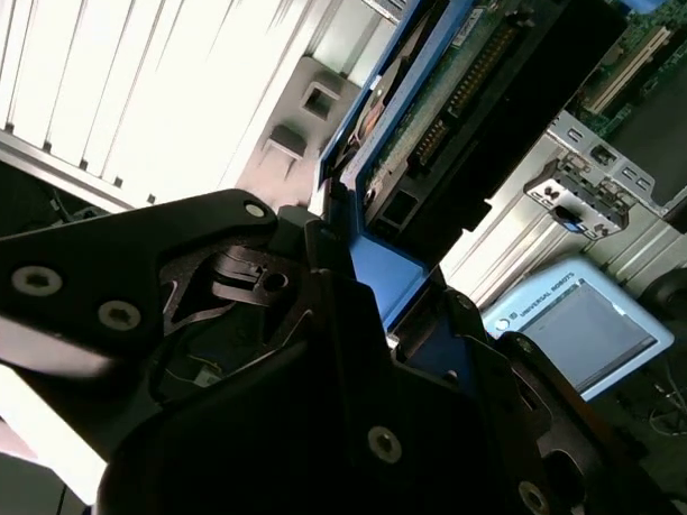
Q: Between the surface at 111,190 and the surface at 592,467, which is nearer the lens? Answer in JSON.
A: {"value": "surface at 592,467"}
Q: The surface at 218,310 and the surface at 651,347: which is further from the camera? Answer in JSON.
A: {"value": "surface at 651,347"}
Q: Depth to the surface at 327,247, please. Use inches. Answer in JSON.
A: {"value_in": 4.4}
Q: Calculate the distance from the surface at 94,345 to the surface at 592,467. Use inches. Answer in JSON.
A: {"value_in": 3.9}
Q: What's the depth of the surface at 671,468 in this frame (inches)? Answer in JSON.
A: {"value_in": 79.4}
